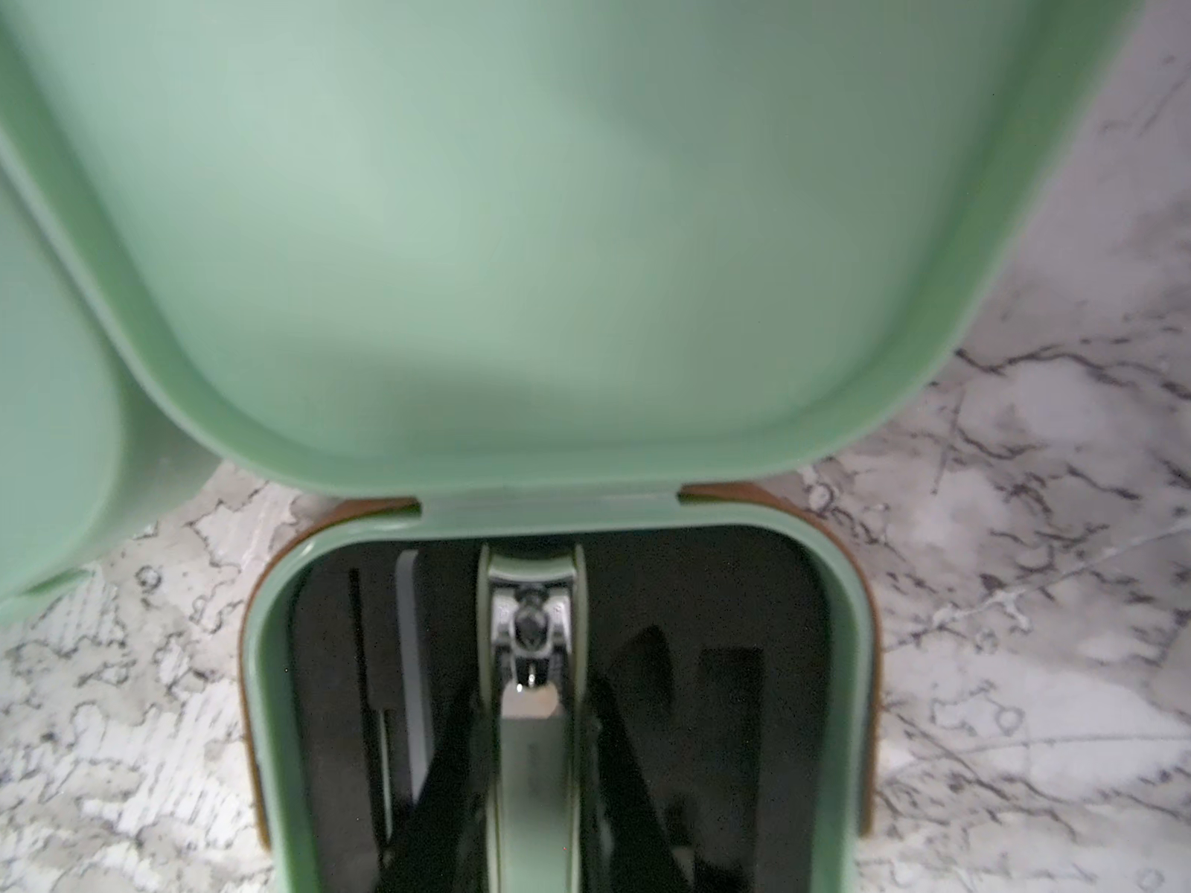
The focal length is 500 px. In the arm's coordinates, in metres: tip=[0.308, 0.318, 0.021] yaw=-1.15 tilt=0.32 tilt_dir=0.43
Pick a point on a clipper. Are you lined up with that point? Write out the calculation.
Clipper: pixel (537, 764)
Going straight down, the gripper lands at: (536, 719)
Error right in the image ≈ 0.001 m
Error up in the image ≈ -0.001 m
Image right, in the arm's axes = (cos(yaw), sin(yaw)) = (cos(-1.15), sin(-1.15)) = (0.408, -0.913)
Image up, in the arm's axes = (-sin(yaw), cos(yaw)) = (0.913, 0.408)
Move = error right · image right + error up · image up = 0.001 · (0.408, -0.913) + (-0.001) · (0.913, 0.408) = (-0.001, -0.001) m
Target = tip + move = (0.308, 0.318) + (-0.001, -0.001) = (0.307, 0.317) m
Distance to move = √((-0.001)² + (-0.001)²) = 0.001 m
Lined up (within 0.02 m)? 0.001 < 0.02, so yes
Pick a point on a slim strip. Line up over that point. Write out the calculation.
Slim strip: pixel (410, 656)
Going straight down, the gripper lands at: (536, 719)
Error right in the image ≈ -0.025 m
Error up in the image ≈ 0.011 m
Image right, in the arm's axes = (cos(yaw), sin(yaw)) = (cos(-1.15), sin(-1.15)) = (0.408, -0.913)
Image up, in the arm's axes = (-sin(yaw), cos(yaw)) = (0.913, 0.408)
Move = error right · image right + error up · image up = -0.025 · (0.408, -0.913) + 0.011 · (0.913, 0.408) = (0.000, 0.027) m
Target = tip + move = (0.308, 0.318) + (0.000, 0.027) = (0.308, 0.345) m
Distance to move = √(0.000² + 0.027²) = 0.027 m
Already lined up (within 0.02 m)? 0.027 ≥ 0.02, so no
